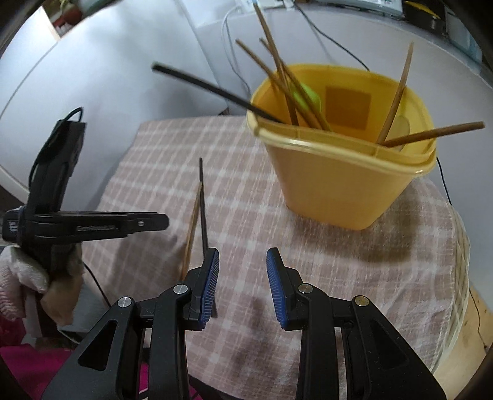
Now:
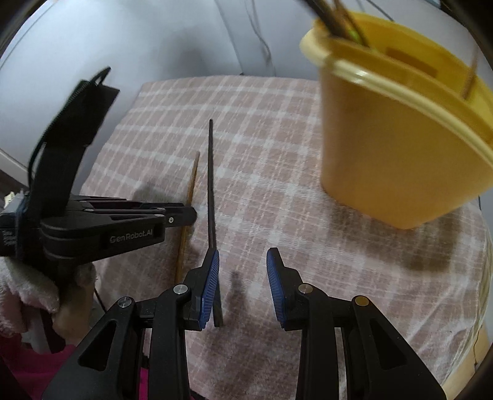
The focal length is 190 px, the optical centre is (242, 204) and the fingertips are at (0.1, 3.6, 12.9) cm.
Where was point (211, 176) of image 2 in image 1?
[203, 204]
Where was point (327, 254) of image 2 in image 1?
[292, 255]
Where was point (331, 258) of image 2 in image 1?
[296, 257]
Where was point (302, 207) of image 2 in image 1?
[271, 221]
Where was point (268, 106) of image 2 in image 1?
[245, 144]
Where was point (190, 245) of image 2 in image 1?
[189, 257]
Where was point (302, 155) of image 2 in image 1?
[271, 182]
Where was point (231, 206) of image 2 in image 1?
[219, 225]
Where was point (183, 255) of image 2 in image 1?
[185, 266]
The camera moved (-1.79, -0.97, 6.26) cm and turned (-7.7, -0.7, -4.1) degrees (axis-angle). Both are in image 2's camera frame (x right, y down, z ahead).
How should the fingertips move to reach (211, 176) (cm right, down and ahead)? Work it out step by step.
Match in image 1: (203, 204)
Lens distortion: small
Without the rotation = (203, 204) rotated by (7.7, 0.7, 4.1) degrees = (206, 176)
Parallax in x = 206 - 211 = -5 px, too small to triangulate
Estimated depth ≈ 20.9 cm
Right of the camera = (x - centre x) * depth / focal length = (211 - 242) * 20.9 / 190 = -3.4 cm
Down from the camera = (y - centre y) * depth / focal length = (176 - 204) * 20.9 / 190 = -3.1 cm
From the fingertips = (right, down, depth) - fingertips = (-3.4, -3.1, 20.9) - (0.1, 3.6, 12.9) = (-3.5, -6.7, 8.0) cm
Is that point where the fingertips would close? no
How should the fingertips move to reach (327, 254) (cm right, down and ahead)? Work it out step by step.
Match in image 1: (292, 255)
Lens distortion: too large to triangulate
Estimated depth ≈ 15.2 cm
Right of the camera ≈ 7.5 cm
Down from the camera ≈ 4.5 cm
From the fingertips = (right, down, depth) - fingertips = (7.5, 4.5, 15.2) - (0.1, 3.6, 12.9) = (7.4, 0.9, 2.3) cm
Is that point where the fingertips would close? no
